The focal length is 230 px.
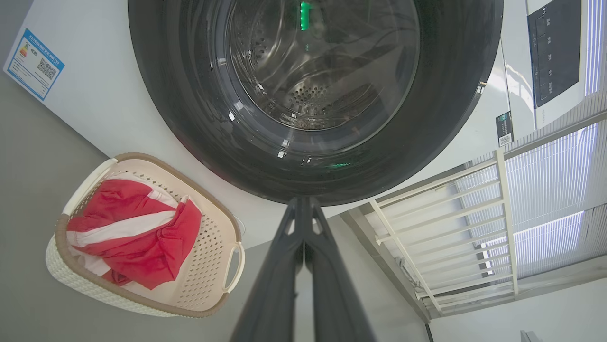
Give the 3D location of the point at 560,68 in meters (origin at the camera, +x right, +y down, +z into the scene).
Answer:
(0.398, -0.149, 0.335)

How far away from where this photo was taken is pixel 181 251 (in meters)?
0.41

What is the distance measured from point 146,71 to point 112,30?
79 mm

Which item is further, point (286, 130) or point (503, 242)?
point (503, 242)

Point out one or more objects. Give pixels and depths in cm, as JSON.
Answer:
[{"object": "door", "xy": [189, 118], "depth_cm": 37.9}, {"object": "white railing", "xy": [455, 227], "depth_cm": 161.6}]

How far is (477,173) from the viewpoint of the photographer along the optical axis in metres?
1.39

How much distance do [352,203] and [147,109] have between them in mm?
426

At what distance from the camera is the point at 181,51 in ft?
1.05

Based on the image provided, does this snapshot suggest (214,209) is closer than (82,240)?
No

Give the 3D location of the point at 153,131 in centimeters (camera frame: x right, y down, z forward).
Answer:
(-27.9, -6.0, 42.6)

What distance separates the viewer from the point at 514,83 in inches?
13.71

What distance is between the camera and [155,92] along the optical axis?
1.167 feet

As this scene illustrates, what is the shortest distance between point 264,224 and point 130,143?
33.2 centimetres

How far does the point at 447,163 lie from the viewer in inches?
17.25

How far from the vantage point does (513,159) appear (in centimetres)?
138.1

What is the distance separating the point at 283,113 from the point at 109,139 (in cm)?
34.6

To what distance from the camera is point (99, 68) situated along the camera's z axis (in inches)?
14.25

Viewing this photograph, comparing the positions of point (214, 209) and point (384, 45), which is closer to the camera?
point (384, 45)
